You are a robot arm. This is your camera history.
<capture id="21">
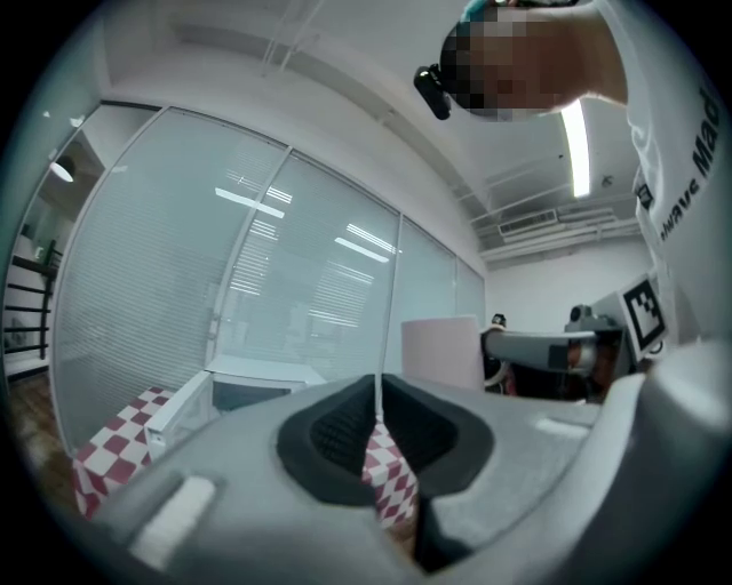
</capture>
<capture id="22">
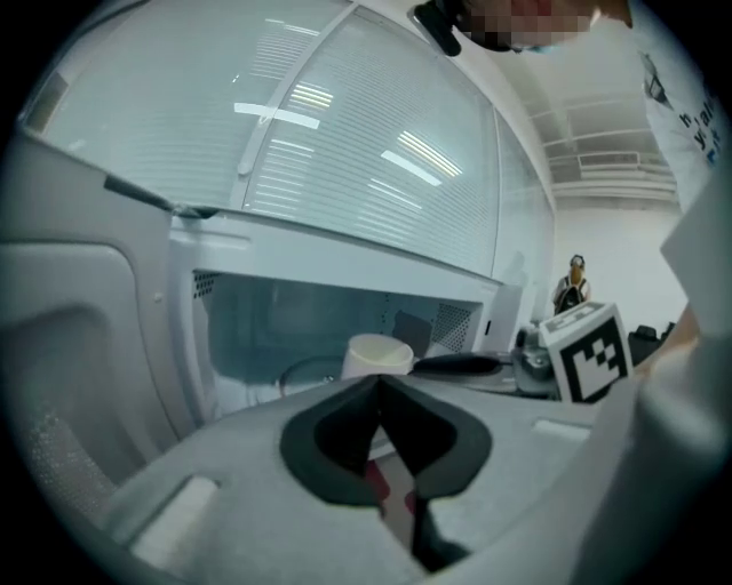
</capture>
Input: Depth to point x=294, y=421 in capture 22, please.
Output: The distance from the camera to point x=294, y=421 in capture 22 is 0.057 m.
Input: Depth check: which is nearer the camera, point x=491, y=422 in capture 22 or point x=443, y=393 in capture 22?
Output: Between point x=491, y=422 in capture 22 and point x=443, y=393 in capture 22, the one closer to the camera is point x=491, y=422 in capture 22.
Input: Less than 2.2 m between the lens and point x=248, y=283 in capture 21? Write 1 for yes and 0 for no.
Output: 1
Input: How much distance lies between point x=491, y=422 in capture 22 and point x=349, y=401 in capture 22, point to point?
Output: As the crow flies, point x=491, y=422 in capture 22 to point x=349, y=401 in capture 22 is 0.063 m.
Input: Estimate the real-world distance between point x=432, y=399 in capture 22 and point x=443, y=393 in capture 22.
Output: As the crow flies, point x=432, y=399 in capture 22 to point x=443, y=393 in capture 22 is 0.009 m.
